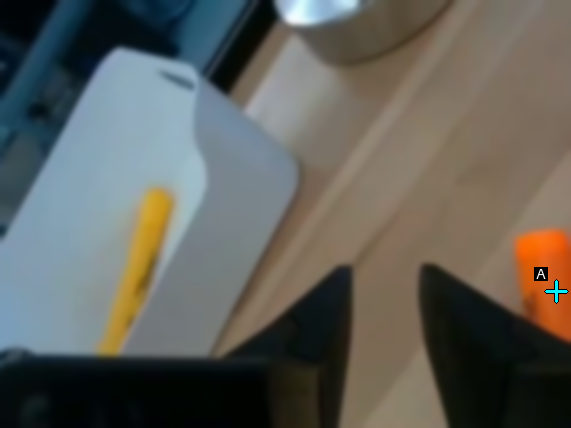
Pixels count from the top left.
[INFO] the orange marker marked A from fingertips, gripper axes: right: 6.0 centimeters, down: 1.0 centimeters and forward: 1.4 centimeters
